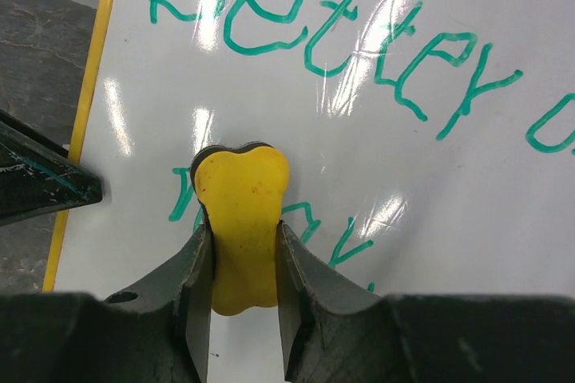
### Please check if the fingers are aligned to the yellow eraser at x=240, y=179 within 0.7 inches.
No

